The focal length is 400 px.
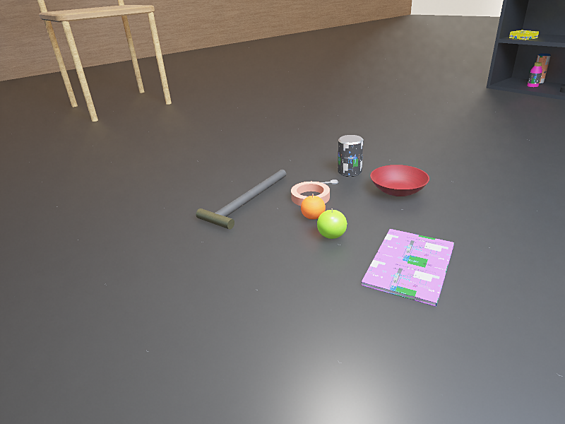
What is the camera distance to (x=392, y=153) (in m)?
1.354

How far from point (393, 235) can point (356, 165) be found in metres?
0.342

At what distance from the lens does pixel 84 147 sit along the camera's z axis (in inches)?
62.72

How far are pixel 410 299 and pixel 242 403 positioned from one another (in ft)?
1.186

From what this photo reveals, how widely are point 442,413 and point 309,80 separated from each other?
6.875ft

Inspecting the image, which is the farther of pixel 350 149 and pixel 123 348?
pixel 350 149

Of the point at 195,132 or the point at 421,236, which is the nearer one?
the point at 421,236

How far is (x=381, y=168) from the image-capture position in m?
1.162

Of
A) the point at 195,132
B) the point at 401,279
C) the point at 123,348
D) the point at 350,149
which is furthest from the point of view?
the point at 195,132

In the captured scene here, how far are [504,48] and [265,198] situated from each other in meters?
1.576

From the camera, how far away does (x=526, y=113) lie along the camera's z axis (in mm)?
1629

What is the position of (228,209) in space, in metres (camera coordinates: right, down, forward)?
(-0.142, -0.006, 1.047)

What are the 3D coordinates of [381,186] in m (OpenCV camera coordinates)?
(0.263, -0.069, 1.065)

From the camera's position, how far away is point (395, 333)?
0.684m

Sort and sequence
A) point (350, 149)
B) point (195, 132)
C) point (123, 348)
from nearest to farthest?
point (123, 348), point (350, 149), point (195, 132)

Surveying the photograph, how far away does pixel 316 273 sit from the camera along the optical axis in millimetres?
834

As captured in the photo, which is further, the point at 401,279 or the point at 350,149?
the point at 350,149

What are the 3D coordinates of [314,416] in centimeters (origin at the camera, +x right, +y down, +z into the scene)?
(4.5, 28.9, 56.3)

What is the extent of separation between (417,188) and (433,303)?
1.281 feet

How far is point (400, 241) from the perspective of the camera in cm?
89.9

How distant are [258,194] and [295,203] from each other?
0.389 feet

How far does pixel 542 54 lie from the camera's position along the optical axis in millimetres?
1897

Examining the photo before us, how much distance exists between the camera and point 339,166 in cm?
122.3
